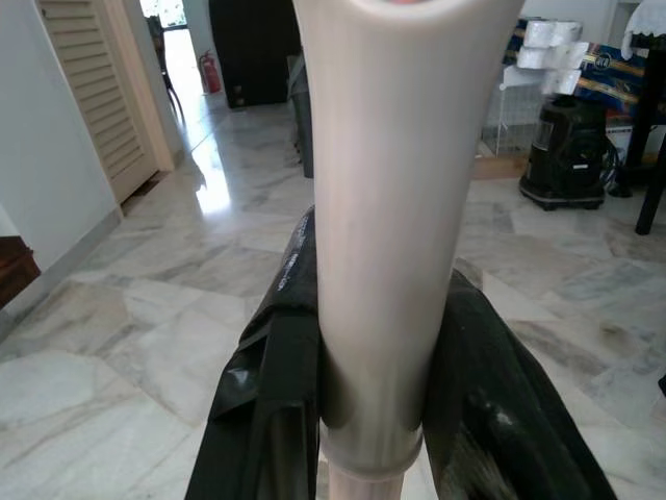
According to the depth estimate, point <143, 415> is 1025 millimeters from the camera.
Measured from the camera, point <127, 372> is 1151 millimeters away.
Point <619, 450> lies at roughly 846 millimeters from the camera.
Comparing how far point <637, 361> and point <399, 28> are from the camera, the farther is point <637, 361>.
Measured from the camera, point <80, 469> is 918 millimeters away.
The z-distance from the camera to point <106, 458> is 934 millimeters.
